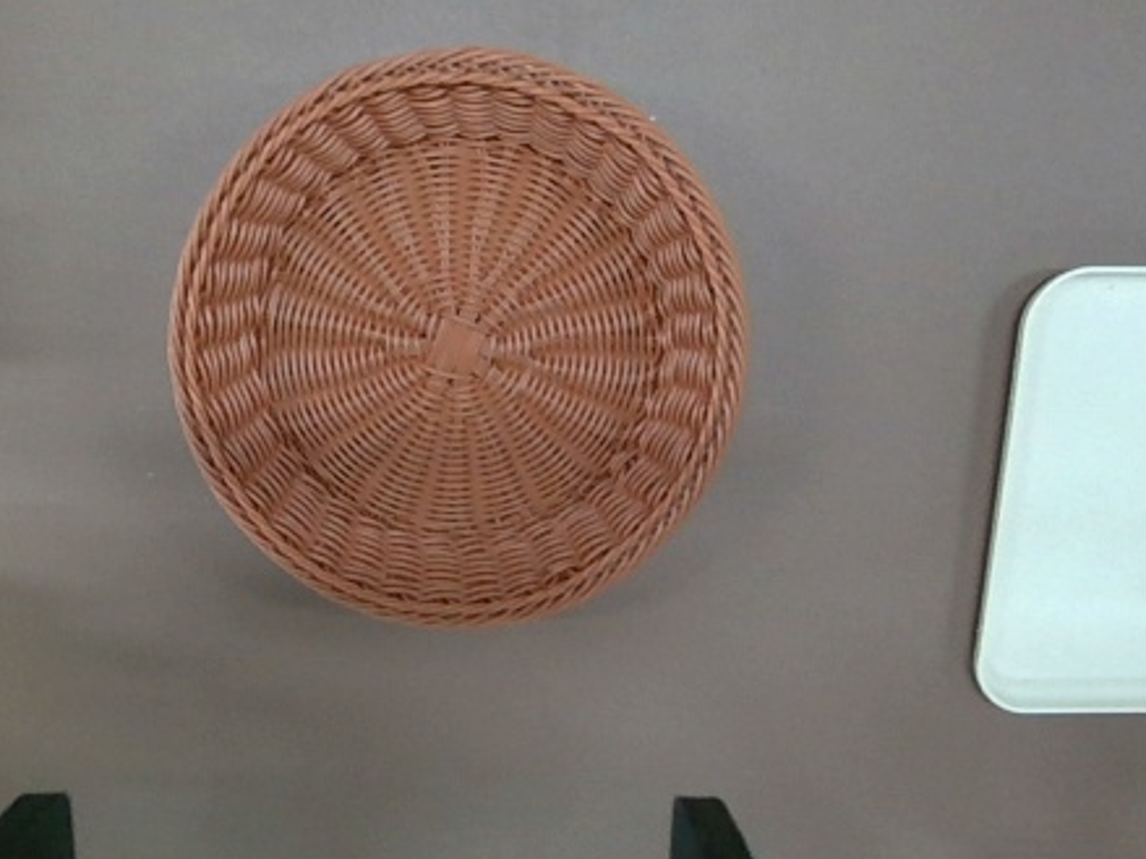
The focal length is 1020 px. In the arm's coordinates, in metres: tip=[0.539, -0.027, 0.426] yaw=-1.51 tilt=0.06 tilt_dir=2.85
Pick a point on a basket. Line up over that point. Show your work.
Basket: at (458, 314)
Where the gripper would land: (444, 418)
Gap right in the image ~ 0.008 m
Gap up in the image ~ 0.057 m
Image right, in the arm's axes = (cos(yaw), sin(yaw)) = (cos(-1.51), sin(-1.51)) = (0.061, -0.998)
Image up, in the arm's axes = (-sin(yaw), cos(yaw)) = (0.998, 0.061)
Move = gap right * image right + gap up * image up = 0.008 * (0.061, -0.998) + 0.057 * (0.998, 0.061) = (0.057, -0.005) m
New position = tip + move = (0.539, -0.027) + (0.057, -0.005) = (0.596, -0.032) m
Length of the move = sqrt(0.057**2 + (-0.005)**2) = 0.057 m
Lined up already (within 0.02 m)? 0.057 >= 0.02, so no
